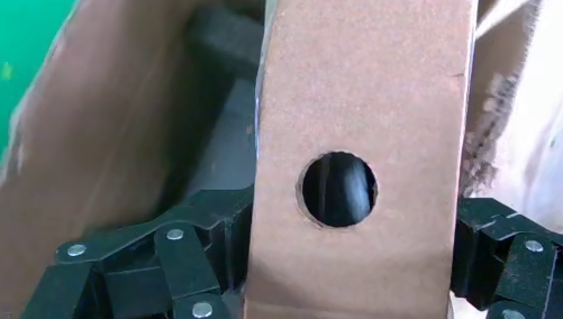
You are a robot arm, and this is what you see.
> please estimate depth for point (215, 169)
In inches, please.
22.9 inches.
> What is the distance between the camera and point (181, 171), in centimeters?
57.0 centimeters.
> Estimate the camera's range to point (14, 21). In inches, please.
21.4 inches.
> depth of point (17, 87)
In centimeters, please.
53.7 centimeters.
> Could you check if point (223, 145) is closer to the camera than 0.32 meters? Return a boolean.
False
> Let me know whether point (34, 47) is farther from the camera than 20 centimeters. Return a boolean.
True
